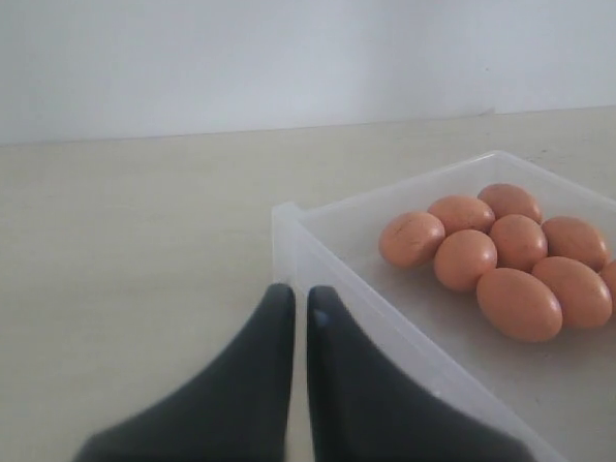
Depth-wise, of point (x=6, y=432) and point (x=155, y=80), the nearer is point (x=6, y=432).
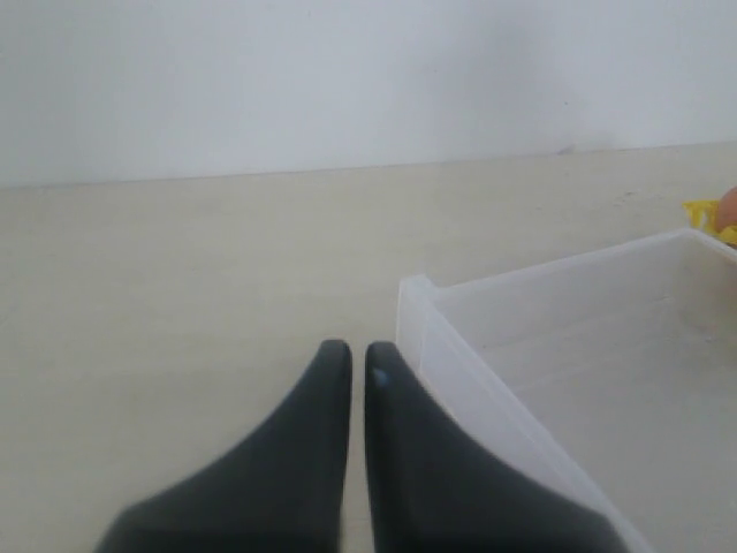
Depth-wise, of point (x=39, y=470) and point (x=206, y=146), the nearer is point (x=39, y=470).
